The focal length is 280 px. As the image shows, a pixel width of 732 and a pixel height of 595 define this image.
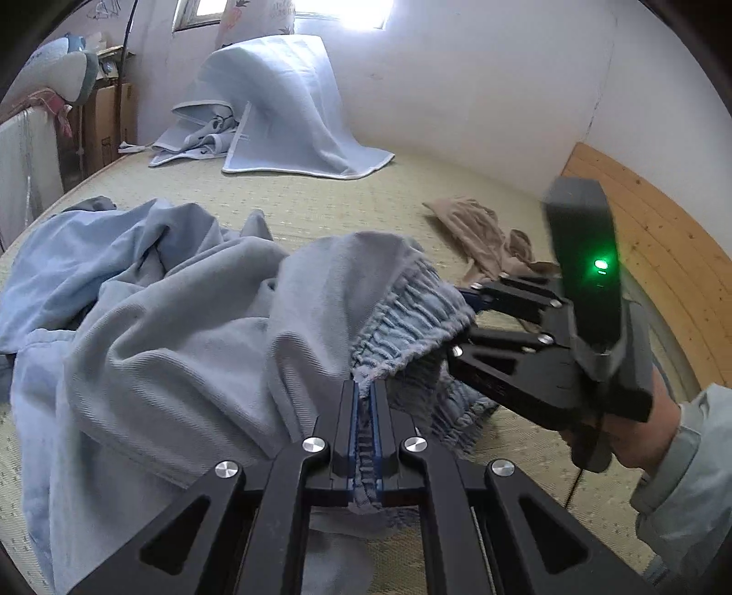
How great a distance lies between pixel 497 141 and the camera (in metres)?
1.03

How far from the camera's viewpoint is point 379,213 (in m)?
0.53

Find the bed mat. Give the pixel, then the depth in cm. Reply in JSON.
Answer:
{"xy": [343, 201], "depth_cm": 53.5}

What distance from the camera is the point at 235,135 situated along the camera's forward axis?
2.059 ft

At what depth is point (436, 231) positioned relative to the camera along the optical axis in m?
0.53

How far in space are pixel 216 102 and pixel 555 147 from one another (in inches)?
60.23

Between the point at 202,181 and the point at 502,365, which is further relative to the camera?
the point at 202,181

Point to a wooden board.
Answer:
(640, 229)

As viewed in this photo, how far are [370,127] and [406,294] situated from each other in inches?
45.58

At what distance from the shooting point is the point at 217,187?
49.0cm

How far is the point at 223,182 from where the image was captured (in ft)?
1.67

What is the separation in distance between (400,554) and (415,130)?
133.4cm

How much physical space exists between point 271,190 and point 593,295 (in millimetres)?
569

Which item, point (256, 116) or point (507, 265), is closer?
point (507, 265)

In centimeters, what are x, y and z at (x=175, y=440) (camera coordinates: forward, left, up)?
(11.0, 9.5, -6.3)

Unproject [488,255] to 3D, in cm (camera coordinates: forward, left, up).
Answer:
(45.6, -22.5, 10.8)

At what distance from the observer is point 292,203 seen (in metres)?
0.49

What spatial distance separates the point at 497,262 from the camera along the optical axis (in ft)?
1.48

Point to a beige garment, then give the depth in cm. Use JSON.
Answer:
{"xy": [480, 233], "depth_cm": 47.8}

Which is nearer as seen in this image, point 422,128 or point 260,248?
point 260,248

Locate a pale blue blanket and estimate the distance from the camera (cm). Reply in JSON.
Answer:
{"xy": [283, 100], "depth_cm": 60.0}
